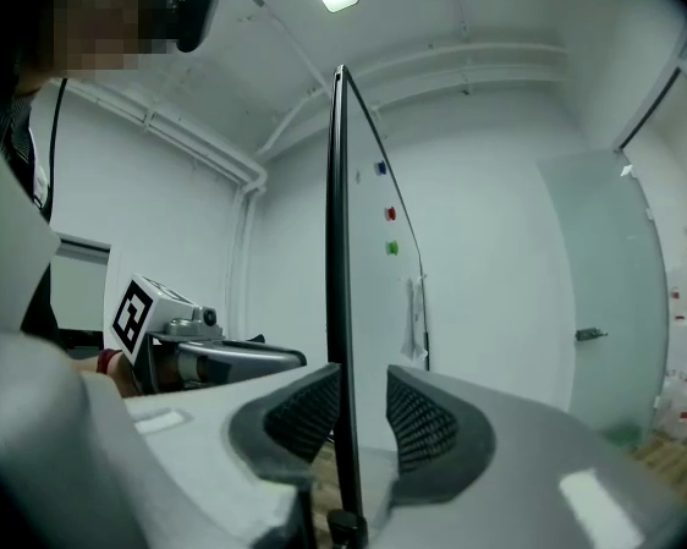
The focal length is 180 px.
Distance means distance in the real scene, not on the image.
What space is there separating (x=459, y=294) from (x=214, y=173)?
2667 millimetres

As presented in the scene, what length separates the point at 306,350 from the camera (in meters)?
1.670

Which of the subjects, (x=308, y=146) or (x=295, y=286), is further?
(x=308, y=146)

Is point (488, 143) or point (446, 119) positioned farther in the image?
point (446, 119)

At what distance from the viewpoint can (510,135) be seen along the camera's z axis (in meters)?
1.060

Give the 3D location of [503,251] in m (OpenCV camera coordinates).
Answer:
(1.150, -0.173, 1.059)

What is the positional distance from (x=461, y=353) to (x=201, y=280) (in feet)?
7.715

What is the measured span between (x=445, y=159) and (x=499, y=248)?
2.982 ft

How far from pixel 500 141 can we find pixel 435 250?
125.4cm

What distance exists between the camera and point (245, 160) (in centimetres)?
168.0

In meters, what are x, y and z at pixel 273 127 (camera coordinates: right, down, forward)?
(-0.939, -1.871, 1.967)

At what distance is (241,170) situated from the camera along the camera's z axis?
1.773 m

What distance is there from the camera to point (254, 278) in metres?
2.122

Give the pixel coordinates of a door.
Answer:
[594, 330]

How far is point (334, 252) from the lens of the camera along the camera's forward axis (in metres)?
0.135

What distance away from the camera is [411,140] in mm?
1506

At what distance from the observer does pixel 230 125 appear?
5.779 ft

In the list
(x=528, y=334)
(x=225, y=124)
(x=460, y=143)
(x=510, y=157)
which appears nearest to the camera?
(x=528, y=334)
